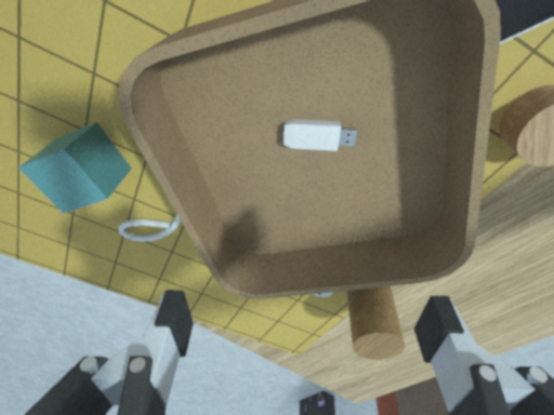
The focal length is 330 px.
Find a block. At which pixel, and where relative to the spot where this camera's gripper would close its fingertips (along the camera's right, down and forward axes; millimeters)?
[77,169], offset (-147, -67, 95)

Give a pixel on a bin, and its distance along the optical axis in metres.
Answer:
(313, 197), 0.275 metres

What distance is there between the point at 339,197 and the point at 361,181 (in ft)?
0.076

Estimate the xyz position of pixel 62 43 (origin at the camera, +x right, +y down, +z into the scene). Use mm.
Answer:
(-141, -107, 218)

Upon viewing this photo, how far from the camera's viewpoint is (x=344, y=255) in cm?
29.3

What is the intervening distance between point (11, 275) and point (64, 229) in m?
1.982

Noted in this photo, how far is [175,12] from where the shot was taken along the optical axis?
0.661 feet

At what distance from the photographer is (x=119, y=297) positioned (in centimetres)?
187.8

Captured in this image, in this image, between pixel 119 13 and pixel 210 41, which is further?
pixel 119 13

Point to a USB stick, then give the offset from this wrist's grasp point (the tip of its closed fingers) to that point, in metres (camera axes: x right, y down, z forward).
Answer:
(317, 134), offset (0.017, -0.091, 0.098)

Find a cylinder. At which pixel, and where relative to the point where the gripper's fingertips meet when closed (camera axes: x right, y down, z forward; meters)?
(531, 126), offset (0.144, -0.090, 0.071)

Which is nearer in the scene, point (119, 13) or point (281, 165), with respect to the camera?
point (119, 13)

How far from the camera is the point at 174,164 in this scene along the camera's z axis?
229 mm

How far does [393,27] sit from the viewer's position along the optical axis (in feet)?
0.639

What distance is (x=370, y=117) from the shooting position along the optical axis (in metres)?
0.229

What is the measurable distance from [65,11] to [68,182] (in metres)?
0.108

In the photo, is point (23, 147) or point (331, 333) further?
point (331, 333)

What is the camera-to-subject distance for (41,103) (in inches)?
9.64

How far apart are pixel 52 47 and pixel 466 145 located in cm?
27.1

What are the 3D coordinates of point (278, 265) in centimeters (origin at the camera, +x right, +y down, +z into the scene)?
(0.1, 5.3, 30.5)

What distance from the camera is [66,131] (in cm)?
25.8
